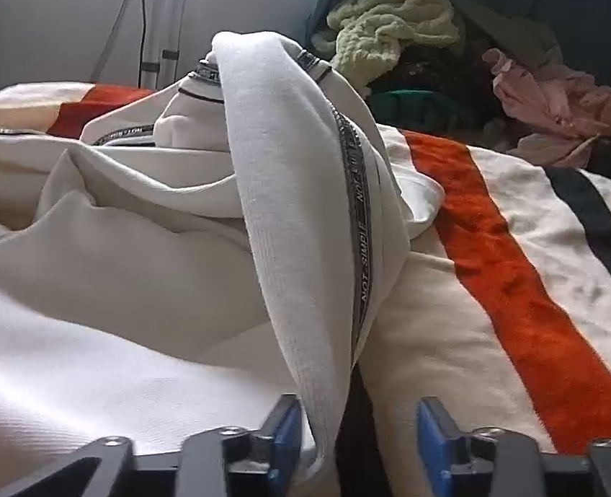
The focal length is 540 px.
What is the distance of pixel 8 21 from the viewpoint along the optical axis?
148.1cm

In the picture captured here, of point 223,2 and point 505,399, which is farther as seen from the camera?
point 223,2

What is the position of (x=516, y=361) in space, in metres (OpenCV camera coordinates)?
(0.149, 0.080, 0.356)

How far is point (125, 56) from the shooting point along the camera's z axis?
5.102ft

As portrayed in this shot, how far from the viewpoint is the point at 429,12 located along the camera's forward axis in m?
1.43

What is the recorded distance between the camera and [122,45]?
5.045 ft

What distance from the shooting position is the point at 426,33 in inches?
54.83

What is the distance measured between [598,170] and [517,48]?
468 millimetres

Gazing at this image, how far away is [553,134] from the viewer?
4.246 ft

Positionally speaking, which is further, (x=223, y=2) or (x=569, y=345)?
(x=223, y=2)

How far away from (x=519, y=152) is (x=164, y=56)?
1.09 m

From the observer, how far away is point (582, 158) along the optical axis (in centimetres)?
125.1

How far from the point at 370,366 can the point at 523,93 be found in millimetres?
1245

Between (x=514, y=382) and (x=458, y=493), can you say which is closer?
(x=458, y=493)

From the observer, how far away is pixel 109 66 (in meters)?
1.56

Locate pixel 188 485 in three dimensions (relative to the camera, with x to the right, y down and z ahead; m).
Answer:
(-0.020, 0.039, 0.081)

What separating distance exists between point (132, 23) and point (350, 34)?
69.1cm

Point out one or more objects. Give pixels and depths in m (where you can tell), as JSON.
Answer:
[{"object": "striped blanket", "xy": [607, 282], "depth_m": 0.519}, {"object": "ribbed sleeve", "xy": [284, 210]}, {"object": "dark lettered band", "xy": [359, 239]}]
